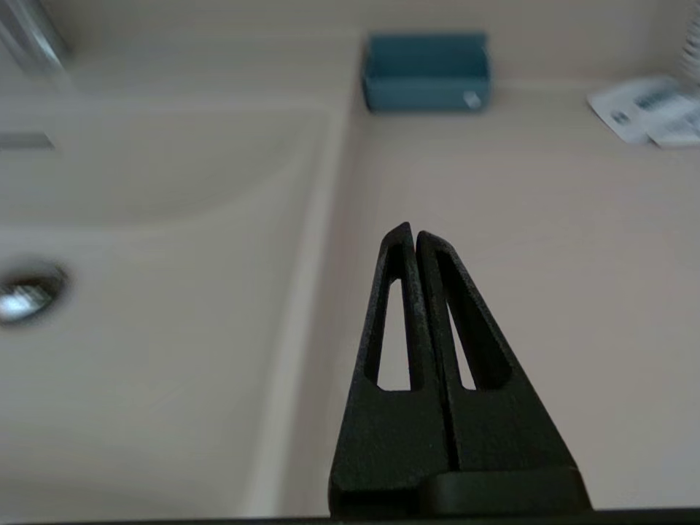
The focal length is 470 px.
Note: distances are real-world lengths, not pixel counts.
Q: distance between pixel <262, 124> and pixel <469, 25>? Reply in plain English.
Going straight from pixel <262, 124> to pixel <469, 25> covers 230 millimetres.
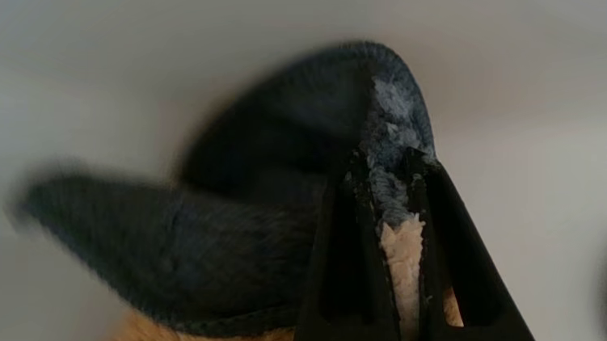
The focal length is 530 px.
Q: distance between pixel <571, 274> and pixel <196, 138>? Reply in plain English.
Going straight from pixel <571, 274> to pixel <196, 138> covers 147 millimetres.
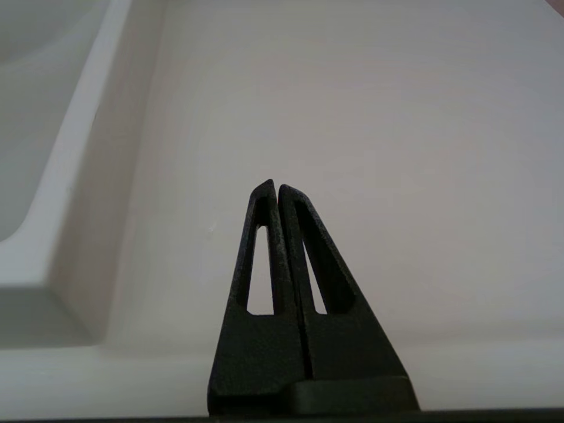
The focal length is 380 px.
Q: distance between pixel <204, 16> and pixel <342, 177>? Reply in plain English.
Going straight from pixel <204, 16> to pixel <342, 177> covers 247 millimetres.
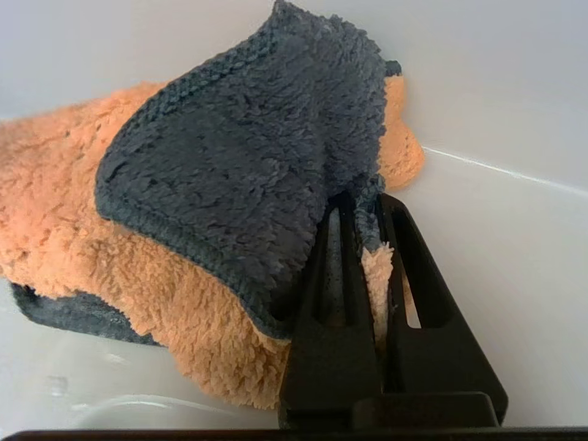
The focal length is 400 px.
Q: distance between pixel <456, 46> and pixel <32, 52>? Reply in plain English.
Going straight from pixel <456, 46> to pixel <32, 52> covers 183 millimetres.
